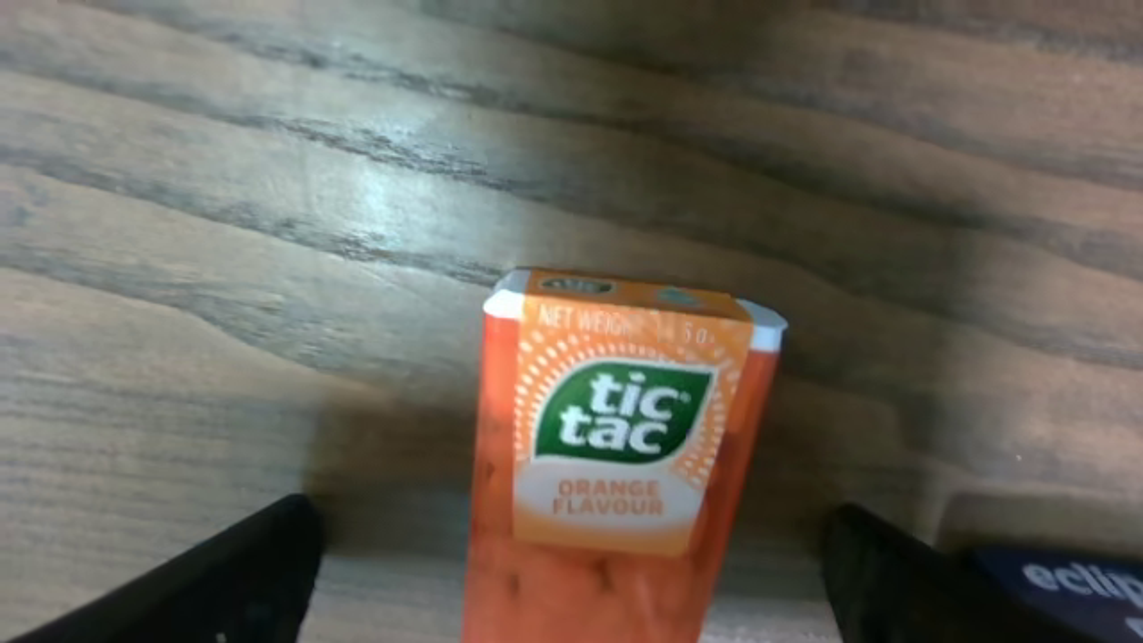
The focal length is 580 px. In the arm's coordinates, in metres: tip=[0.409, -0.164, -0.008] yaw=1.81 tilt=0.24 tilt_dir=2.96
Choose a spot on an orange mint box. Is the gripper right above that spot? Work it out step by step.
Orange mint box: at (629, 367)
Where the gripper would land: (560, 537)
Gap right in the image: about 0.009 m
Gap up in the image: about 0.035 m
Image right, in the arm's axes = (cos(yaw), sin(yaw)) = (cos(1.81), sin(1.81)) = (-0.237, 0.972)
Image up, in the arm's axes = (-sin(yaw), cos(yaw)) = (-0.972, -0.237)
Move = gap right * image right + gap up * image up = 0.009 * (-0.237, 0.972) + 0.035 * (-0.972, -0.237) = (-0.036, 0.000) m
Target = tip + move = (0.409, -0.164) + (-0.036, 0.000) = (0.373, -0.164) m
Distance to move = sqrt((-0.036)^2 + 0.000^2) = 0.036 m
Lined up (within 0.02 m)? 0.036 >= 0.02, so no
